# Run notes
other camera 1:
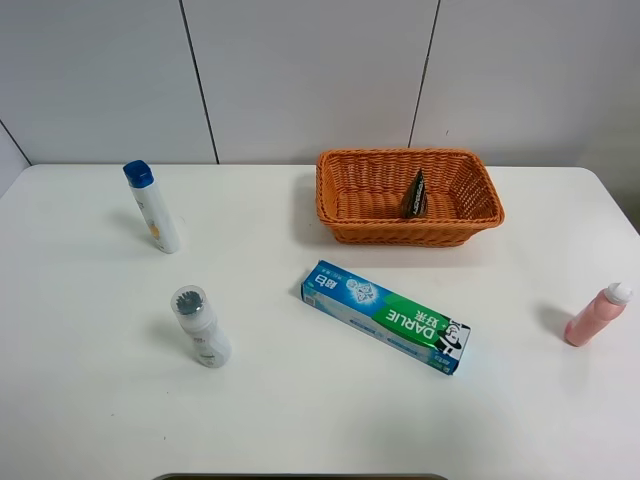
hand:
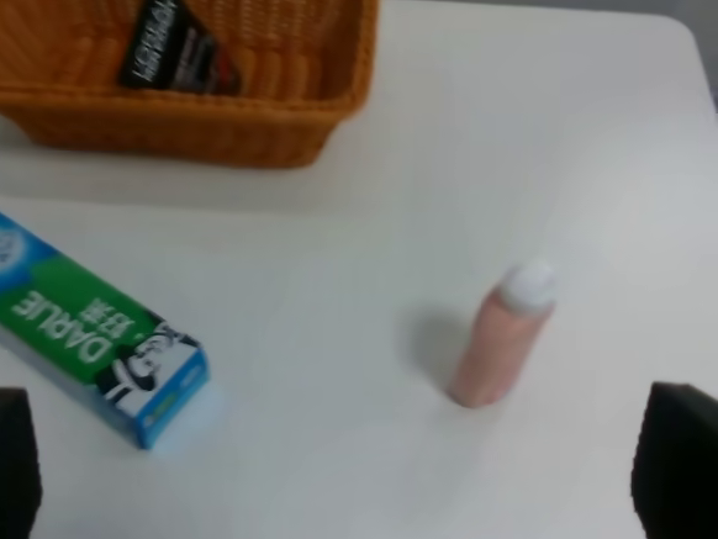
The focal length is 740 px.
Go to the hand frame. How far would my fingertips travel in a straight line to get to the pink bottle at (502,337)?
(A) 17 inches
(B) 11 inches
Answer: B
